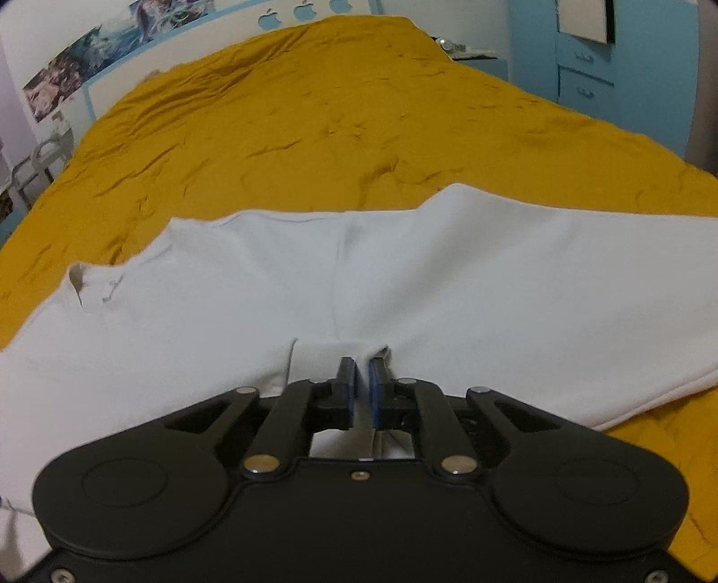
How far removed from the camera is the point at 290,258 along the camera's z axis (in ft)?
0.731

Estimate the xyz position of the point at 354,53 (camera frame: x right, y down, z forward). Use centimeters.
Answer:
(-1.7, -79.5, 92.1)

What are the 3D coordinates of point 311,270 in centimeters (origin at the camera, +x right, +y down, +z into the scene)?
(-2.9, -1.1, 19.8)

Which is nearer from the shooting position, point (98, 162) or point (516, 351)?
point (516, 351)

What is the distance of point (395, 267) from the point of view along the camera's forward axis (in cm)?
19.0

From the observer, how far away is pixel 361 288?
0.572 feet

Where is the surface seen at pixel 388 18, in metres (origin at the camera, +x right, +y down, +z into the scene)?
(0.123, -1.127, 1.047)

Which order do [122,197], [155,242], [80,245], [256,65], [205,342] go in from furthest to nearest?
[256,65], [122,197], [80,245], [155,242], [205,342]

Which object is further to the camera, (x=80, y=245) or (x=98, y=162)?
(x=98, y=162)

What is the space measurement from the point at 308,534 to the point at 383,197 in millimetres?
253

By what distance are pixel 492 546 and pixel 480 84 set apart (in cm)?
73.9

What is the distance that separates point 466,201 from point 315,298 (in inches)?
4.62

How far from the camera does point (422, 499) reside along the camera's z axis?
48 millimetres

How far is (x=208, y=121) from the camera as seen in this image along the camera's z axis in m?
0.766

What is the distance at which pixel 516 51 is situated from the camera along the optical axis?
1.352 meters

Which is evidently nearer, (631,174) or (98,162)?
(631,174)

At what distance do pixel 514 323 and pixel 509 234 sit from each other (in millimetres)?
80

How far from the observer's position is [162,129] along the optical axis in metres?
0.890

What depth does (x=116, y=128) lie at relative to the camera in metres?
0.890

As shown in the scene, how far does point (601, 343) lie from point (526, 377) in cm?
4.1

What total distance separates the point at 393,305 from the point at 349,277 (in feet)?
0.116

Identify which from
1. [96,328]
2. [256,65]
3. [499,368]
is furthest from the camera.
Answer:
[256,65]

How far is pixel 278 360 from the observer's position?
151mm
